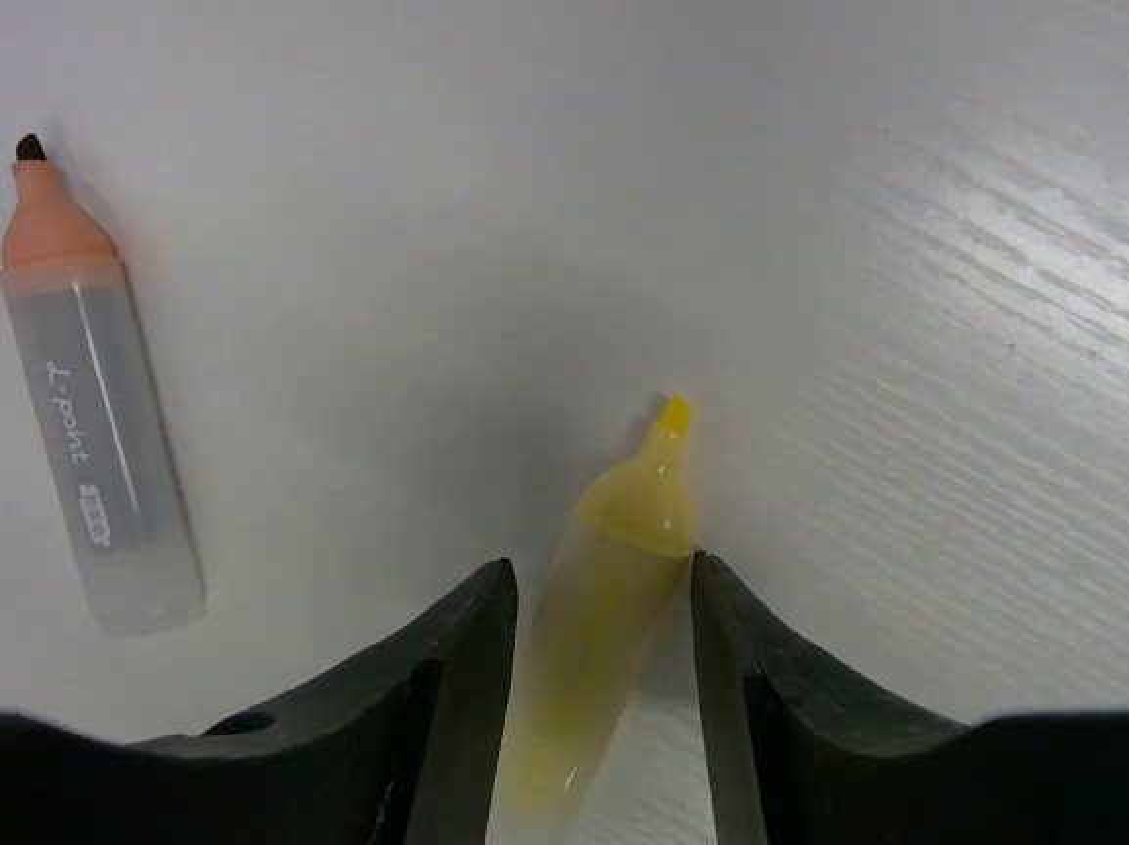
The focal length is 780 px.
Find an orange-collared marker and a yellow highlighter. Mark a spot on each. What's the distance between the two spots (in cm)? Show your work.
Orange-collared marker: pixel (98, 450), depth ≈ 16.5 cm
Yellow highlighter: pixel (597, 626), depth ≈ 14.9 cm
Offset across the image ≈ 11.4 cm
Depth offset = 16.5 - 14.9 = 1.6 cm
Total distance = √(offset across the image² + depth offset²) = √(11.4² + 1.6²) = 11.5 cm
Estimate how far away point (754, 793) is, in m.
0.075
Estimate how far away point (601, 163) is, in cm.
14.0
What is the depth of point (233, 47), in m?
0.147
